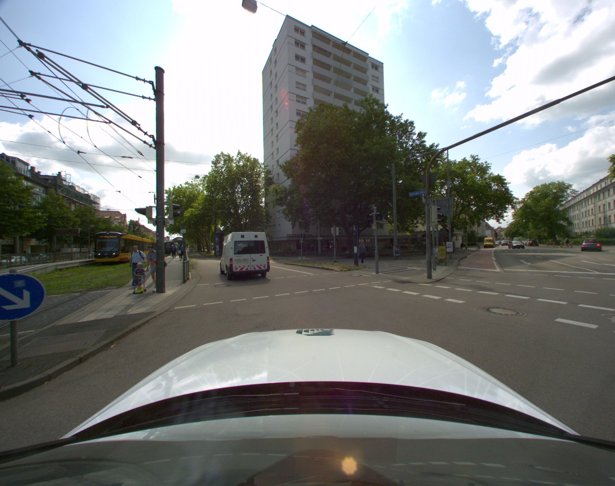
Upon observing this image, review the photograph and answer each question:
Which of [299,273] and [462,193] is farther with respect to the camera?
[462,193]

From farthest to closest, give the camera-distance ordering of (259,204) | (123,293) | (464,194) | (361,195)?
1. (259,204)
2. (464,194)
3. (361,195)
4. (123,293)

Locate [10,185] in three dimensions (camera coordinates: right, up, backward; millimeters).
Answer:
(-37543, 6942, -28693)

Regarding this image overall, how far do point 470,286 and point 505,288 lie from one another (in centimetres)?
100

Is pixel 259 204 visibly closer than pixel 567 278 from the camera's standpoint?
No

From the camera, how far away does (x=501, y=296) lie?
21.5ft

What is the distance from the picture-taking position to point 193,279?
39.0ft

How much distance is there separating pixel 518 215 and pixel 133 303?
8986 centimetres

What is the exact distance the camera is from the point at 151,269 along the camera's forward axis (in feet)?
27.6

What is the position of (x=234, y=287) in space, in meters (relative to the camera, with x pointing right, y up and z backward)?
(-3.10, -1.82, -9.16)

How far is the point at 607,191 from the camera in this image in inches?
2124

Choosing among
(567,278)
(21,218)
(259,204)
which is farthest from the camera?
(259,204)

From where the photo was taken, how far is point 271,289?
8.64 metres

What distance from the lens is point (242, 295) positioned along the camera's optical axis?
25.5ft

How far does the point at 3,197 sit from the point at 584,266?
5524 cm

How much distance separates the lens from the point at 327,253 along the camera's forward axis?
40747 mm

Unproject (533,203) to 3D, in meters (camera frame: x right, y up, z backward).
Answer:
(62.48, 10.60, -64.69)

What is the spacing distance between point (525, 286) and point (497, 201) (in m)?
37.1

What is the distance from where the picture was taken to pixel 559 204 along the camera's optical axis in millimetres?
64108

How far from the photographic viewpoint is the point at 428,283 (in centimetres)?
910

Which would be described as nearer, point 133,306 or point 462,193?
point 133,306

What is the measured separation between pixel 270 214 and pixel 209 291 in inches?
1855

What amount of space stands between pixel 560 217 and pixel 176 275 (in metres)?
87.0
